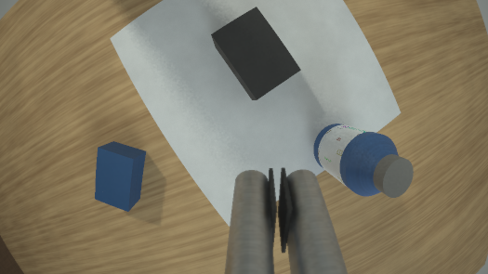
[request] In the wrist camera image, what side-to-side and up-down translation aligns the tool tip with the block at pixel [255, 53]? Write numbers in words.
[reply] one centimetre to the left and four centimetres up
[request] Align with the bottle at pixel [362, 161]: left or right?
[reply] right
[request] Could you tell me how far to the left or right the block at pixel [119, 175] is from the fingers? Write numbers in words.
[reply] fourteen centimetres to the left
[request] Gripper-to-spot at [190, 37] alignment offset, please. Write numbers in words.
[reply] eight centimetres to the left and five centimetres up
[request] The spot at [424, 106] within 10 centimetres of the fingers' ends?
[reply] no
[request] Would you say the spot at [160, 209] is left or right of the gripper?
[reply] left
